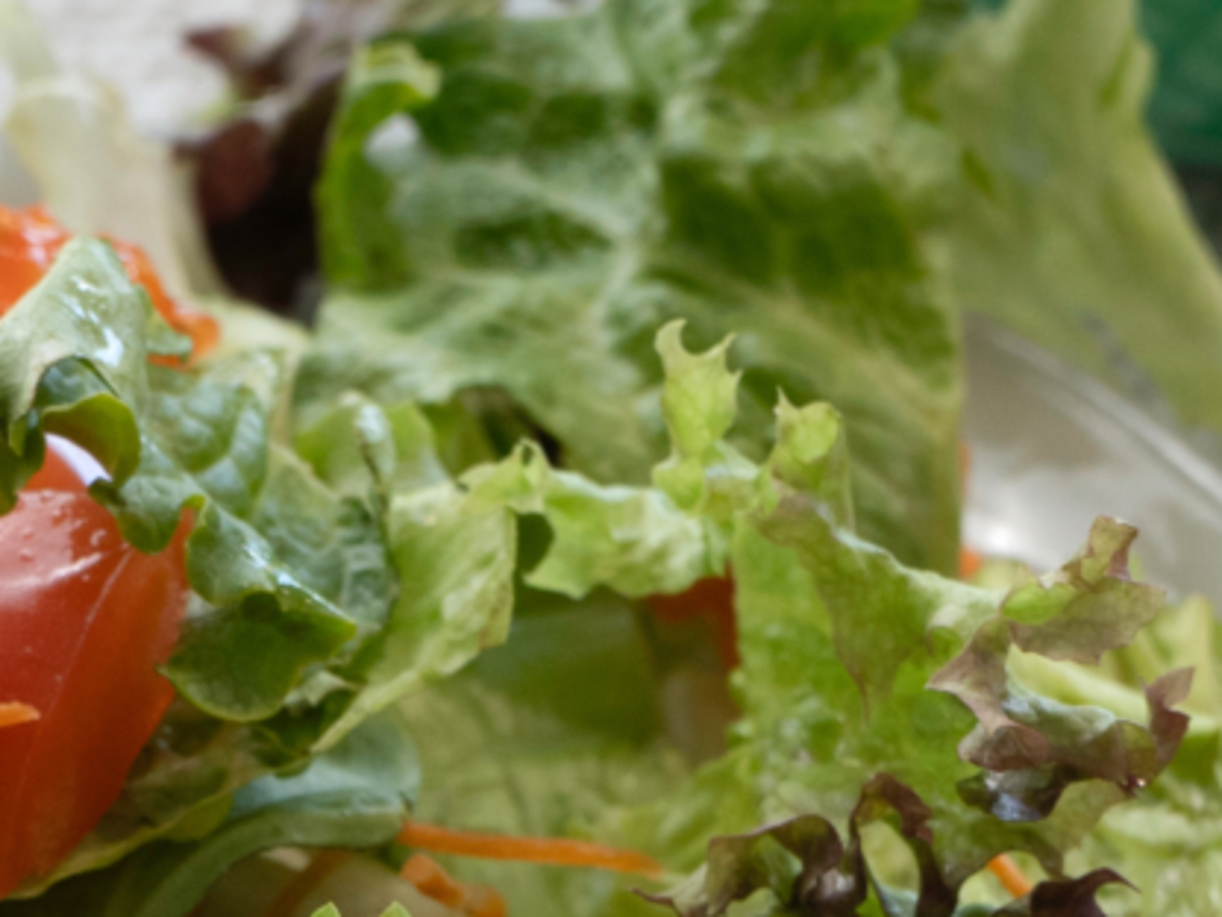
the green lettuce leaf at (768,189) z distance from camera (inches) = 16.0
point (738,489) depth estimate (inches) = 14.1
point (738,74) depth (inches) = 16.2
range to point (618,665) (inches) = 15.3
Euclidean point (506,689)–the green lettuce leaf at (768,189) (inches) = 1.9
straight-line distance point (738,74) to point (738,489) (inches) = 2.5
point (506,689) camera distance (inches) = 15.2
